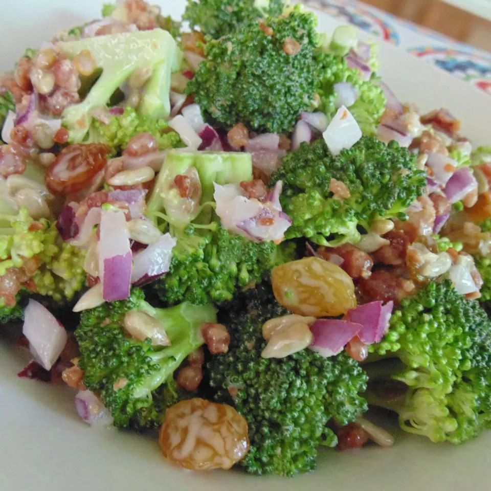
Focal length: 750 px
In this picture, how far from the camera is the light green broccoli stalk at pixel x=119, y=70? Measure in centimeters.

14.1 centimeters

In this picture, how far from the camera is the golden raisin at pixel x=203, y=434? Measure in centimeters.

11.4 centimeters

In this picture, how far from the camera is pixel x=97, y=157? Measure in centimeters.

13.2 centimeters

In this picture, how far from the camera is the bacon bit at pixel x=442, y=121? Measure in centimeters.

17.1 centimeters

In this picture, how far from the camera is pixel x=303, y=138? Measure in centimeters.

14.2 centimeters

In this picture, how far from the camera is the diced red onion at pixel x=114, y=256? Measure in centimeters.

11.6 centimeters

